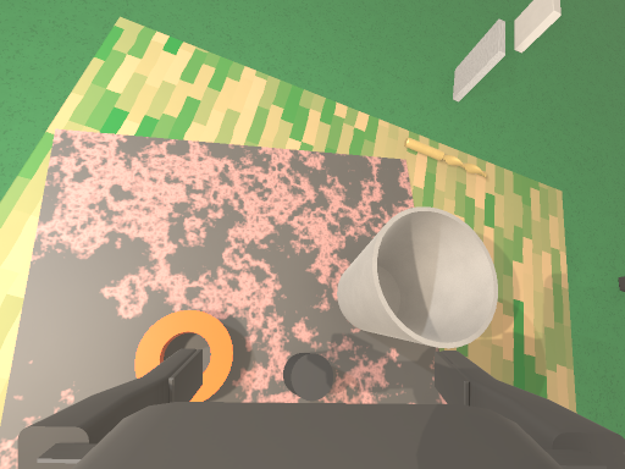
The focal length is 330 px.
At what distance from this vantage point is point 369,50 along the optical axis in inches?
65.21

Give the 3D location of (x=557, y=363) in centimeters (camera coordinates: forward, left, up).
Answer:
(32.3, -23.6, -12.4)

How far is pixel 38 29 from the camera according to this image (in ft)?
4.025

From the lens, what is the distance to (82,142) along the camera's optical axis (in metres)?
0.266

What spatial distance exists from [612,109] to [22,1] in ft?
9.990

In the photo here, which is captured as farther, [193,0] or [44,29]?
[193,0]

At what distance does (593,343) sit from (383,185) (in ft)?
5.605

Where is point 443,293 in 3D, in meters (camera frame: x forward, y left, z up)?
(0.249, -0.097, -0.044)

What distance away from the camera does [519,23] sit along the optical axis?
2.013 meters

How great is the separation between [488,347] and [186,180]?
0.308 meters

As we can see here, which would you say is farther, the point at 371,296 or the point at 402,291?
the point at 402,291

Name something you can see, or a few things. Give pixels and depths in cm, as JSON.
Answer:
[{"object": "cap", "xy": [308, 375], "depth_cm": 22.9}, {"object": "cup", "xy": [421, 281], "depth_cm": 27.1}]

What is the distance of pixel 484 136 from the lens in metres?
1.688

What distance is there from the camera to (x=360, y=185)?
1.066 feet

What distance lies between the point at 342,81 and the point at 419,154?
1.342 metres

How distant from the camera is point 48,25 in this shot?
1.243 m

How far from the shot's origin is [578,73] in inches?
82.30

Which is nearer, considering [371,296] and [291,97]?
[371,296]
